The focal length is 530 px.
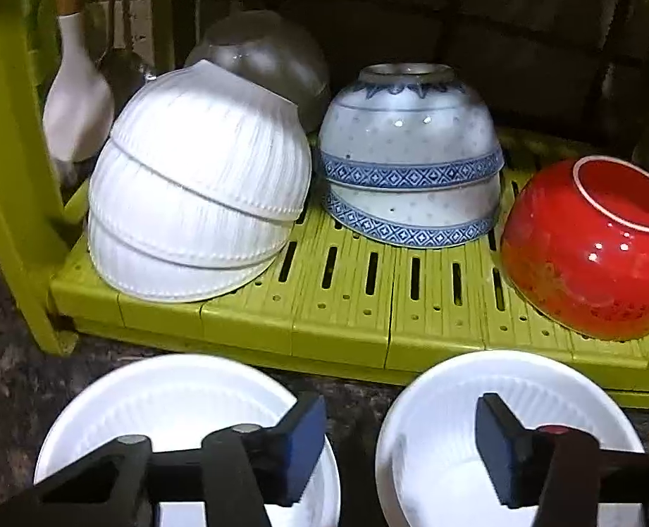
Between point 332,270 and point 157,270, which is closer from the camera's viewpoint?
point 157,270

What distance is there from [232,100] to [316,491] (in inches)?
7.13

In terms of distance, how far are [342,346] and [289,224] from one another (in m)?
0.073

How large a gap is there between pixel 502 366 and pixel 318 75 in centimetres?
25.2

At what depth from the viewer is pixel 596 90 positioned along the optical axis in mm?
428

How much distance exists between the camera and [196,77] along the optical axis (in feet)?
0.820

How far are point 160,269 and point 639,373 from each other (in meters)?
0.260

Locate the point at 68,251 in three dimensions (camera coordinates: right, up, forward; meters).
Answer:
(-0.157, 0.008, 0.294)

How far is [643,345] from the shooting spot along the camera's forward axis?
257mm

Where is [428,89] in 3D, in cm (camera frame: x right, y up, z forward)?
(5.8, 10.1, 28.9)

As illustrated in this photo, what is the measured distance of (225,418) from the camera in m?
0.228

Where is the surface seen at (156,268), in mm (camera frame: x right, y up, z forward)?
(-84, -2, 254)

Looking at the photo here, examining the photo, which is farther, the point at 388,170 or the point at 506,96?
the point at 506,96

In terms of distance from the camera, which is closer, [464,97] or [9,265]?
[9,265]

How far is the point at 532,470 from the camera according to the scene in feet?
0.321

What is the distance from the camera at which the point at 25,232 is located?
0.245 meters

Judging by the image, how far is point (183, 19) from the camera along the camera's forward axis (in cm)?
39.0

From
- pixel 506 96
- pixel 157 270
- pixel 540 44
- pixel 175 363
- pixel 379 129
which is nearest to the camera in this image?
pixel 175 363

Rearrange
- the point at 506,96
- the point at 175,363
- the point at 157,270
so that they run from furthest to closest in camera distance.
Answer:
the point at 506,96, the point at 157,270, the point at 175,363

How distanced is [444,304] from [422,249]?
0.045m

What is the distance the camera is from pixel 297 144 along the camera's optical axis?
0.268 meters

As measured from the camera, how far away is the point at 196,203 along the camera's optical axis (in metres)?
0.242
